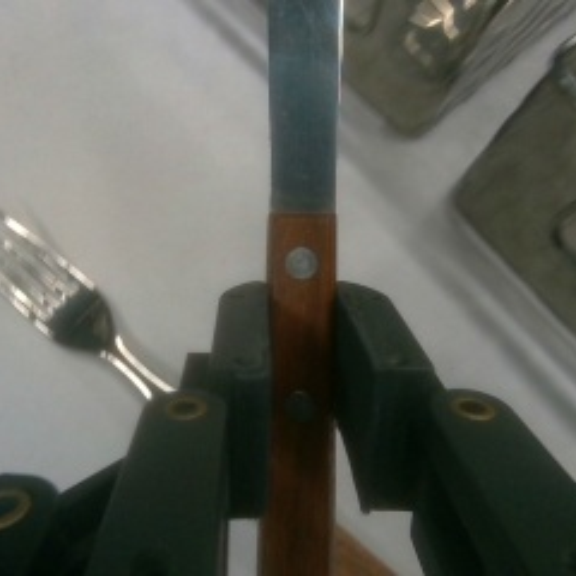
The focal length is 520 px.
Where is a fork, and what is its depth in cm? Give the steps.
Position in the image: (46, 289)
Endpoints: (49, 335), (92, 284)
Size in pixels = √((92 − 49)² + (335 − 284)²) = 67 px
Physical size ≈ 2.4 cm
Depth = focal length × physical size / size in pixels = 520 × 2.4 / 67 = 18.6 cm
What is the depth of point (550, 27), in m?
0.23
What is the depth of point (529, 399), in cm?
18.8
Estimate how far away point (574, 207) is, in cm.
15.3
